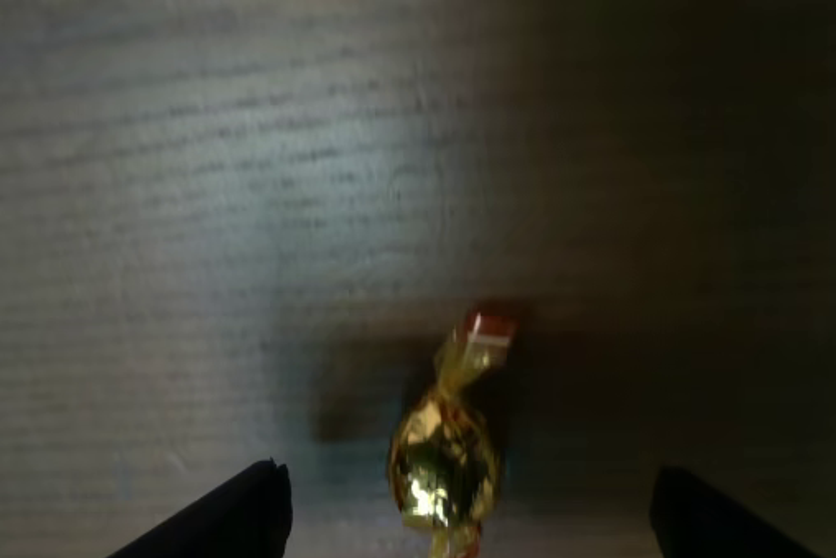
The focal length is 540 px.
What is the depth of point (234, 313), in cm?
10.2
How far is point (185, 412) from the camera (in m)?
0.108
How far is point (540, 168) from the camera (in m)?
0.095
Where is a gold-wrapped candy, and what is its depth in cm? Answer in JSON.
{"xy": [445, 469], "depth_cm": 9.4}
